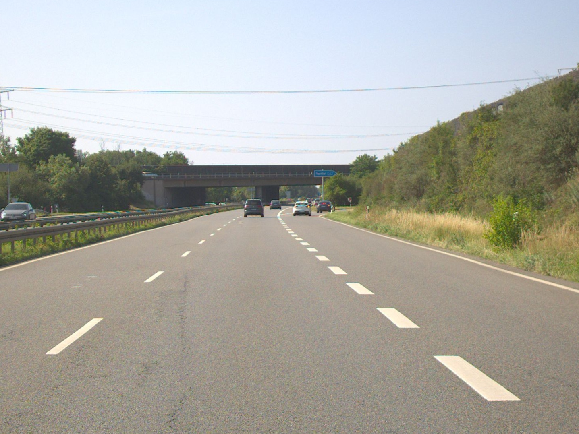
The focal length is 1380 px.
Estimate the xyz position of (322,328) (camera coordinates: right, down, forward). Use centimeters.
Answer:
(40, 133, 1657)

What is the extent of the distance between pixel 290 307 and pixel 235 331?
12.3 feet

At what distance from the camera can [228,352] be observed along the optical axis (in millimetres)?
14070

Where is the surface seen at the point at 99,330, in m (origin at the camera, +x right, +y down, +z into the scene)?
(-2.22, 1.32, 16.12)

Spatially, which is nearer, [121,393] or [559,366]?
[121,393]

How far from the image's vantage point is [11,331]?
53.0ft

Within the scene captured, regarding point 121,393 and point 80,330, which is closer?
point 121,393

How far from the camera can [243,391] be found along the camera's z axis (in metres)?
10.9

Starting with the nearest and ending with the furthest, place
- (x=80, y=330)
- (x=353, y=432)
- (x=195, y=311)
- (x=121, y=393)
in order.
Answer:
(x=353, y=432), (x=121, y=393), (x=80, y=330), (x=195, y=311)

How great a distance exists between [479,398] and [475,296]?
39.5 feet

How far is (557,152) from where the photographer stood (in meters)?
50.0

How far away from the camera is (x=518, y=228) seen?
34.6m

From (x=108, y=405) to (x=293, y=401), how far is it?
1399mm

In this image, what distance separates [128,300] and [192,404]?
1056 cm

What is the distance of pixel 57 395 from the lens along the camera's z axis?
10.7m

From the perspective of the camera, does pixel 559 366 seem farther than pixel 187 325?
No

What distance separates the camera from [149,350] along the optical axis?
46.2 ft

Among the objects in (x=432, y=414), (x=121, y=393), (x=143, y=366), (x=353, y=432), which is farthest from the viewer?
(x=143, y=366)

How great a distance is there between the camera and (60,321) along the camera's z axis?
1743 cm

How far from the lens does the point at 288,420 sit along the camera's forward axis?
9618 mm

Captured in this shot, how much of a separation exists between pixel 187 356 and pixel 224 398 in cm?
300

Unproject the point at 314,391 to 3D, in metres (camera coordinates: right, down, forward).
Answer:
(0.20, 1.39, 11.06)

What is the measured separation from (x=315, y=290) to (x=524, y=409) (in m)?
13.5
